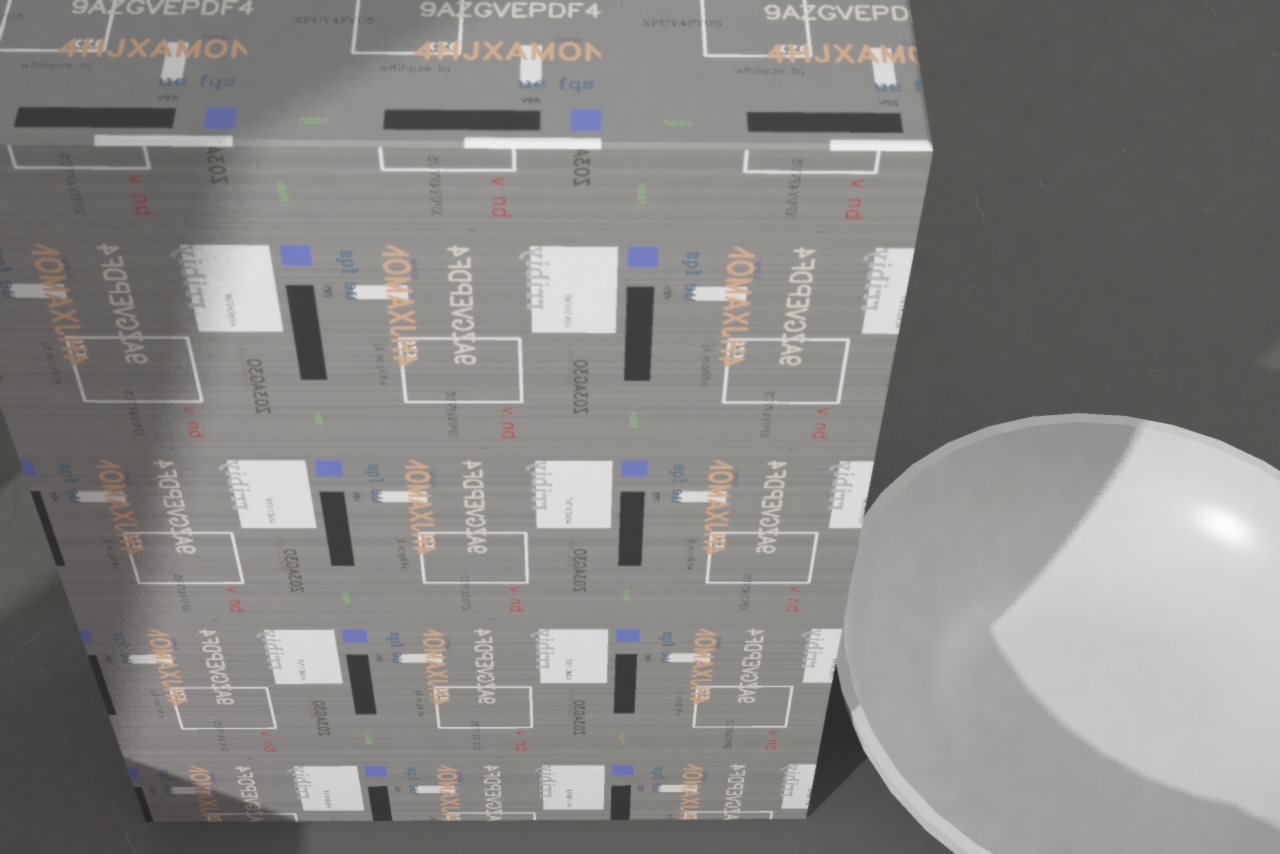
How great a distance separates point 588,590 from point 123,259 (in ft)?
0.41

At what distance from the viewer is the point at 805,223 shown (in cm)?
33.1

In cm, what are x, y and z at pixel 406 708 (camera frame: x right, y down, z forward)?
(-5.3, 6.3, 44.9)

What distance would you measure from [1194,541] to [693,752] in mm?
158

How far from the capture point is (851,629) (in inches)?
19.56

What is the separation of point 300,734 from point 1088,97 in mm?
358

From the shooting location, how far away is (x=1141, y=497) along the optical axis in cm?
53.6

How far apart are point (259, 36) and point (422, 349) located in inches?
2.41

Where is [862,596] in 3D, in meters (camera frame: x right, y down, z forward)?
(0.057, 0.043, 0.506)

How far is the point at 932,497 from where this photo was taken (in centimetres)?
52.4

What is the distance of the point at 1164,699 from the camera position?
0.51 m

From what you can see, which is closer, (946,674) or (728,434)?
(728,434)

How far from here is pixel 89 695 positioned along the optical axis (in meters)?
0.51

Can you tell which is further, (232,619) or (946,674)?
(946,674)

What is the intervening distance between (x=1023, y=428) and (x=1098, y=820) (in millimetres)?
104

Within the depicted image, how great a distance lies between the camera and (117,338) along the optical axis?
0.35 meters

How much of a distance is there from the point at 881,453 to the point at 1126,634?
3.42 inches

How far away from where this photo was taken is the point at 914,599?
0.52m

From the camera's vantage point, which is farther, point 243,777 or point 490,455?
point 243,777

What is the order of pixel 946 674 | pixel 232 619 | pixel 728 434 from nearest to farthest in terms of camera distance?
pixel 728 434, pixel 232 619, pixel 946 674

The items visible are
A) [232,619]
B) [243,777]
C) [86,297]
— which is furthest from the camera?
[243,777]

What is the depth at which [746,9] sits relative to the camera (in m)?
0.34

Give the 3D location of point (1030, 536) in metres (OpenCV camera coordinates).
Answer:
(0.105, 0.030, 0.537)
